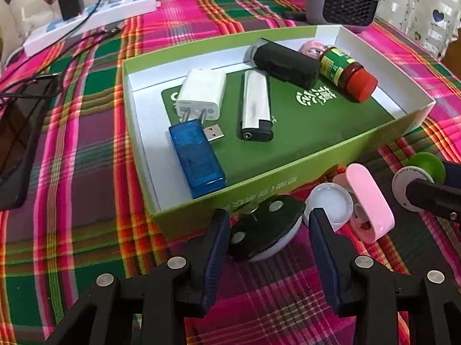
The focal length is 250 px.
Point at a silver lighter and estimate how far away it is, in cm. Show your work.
Position in the image: (255, 106)
Edge pixels: (242, 105), (269, 105)
Span in the image = 269 - 242 = 27 px
True span ≈ 2.1 cm
Distance from the camera = focal length * true span / span in the image = 250 * 2.1 / 27 = 19.4 cm
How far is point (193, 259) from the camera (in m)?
0.079
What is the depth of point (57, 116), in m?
0.170
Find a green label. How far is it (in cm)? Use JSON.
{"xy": [343, 74], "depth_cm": 20.6}
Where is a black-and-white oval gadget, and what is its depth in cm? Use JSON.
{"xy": [265, 232], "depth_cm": 11.0}
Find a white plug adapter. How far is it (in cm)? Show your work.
Position in the image: (201, 94)
Edge pixels: (178, 94), (224, 94)
Span in the image = 224 - 178 = 46 px
True span ≈ 3.4 cm
Distance from the camera = focal length * true span / span in the image = 250 * 3.4 / 46 = 18.5 cm
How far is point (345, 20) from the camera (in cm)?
29.8
